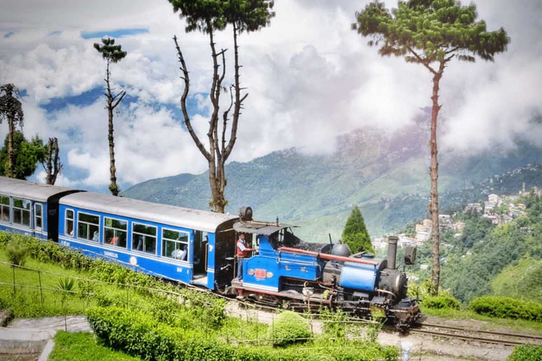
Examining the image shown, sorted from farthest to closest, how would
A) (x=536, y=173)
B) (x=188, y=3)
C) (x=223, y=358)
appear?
(x=536, y=173)
(x=188, y=3)
(x=223, y=358)

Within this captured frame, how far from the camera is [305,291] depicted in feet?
48.5

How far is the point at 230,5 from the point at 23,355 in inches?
589

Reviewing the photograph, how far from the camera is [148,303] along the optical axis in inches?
544

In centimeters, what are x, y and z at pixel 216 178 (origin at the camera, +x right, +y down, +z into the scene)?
(-226, -7, 2048)

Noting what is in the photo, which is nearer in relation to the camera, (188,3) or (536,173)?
(188,3)

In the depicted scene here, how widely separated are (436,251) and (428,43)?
742 cm

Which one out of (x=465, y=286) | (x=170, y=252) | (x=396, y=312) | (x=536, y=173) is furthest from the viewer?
(x=536, y=173)

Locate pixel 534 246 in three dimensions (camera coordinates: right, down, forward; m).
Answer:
(15.14, 3.78, 28.38)

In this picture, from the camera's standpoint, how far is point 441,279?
27.9 m

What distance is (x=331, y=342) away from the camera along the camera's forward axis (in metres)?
11.9

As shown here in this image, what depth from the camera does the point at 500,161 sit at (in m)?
50.8

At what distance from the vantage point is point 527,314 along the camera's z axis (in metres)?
14.9

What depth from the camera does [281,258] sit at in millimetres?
14914

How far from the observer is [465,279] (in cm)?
2661

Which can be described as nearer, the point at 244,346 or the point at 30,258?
the point at 244,346

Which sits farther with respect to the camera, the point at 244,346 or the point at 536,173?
the point at 536,173

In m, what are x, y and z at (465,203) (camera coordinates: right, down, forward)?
(16.63, 1.99, 42.19)

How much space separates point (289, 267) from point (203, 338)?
4114mm

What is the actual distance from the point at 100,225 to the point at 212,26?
30.1 feet

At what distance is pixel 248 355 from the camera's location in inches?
425

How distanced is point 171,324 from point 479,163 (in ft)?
168

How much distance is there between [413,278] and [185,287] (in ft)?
40.9
